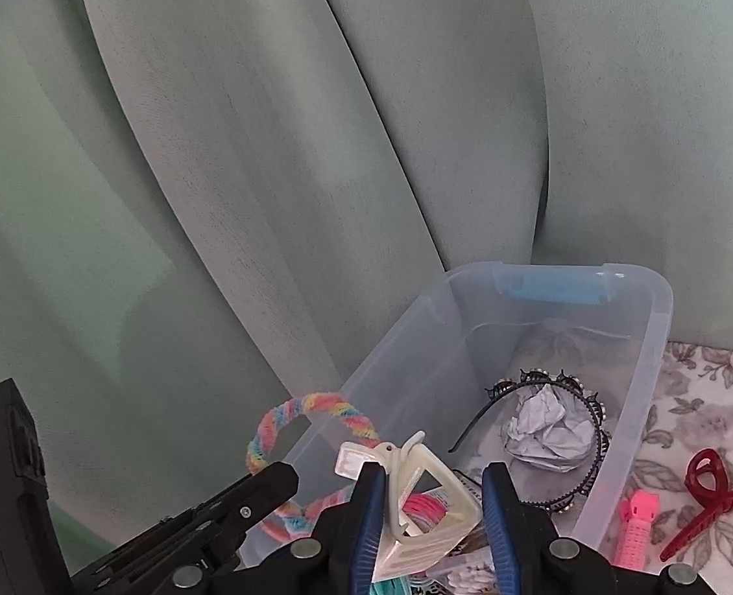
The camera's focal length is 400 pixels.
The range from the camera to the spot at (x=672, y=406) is 28.7 cm.
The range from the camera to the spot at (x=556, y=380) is 31.5 cm.
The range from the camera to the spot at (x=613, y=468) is 14.1 cm.
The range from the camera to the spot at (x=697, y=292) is 26.7 cm.
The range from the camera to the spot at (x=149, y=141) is 21.9 cm.
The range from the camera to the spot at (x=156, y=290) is 29.9 cm.
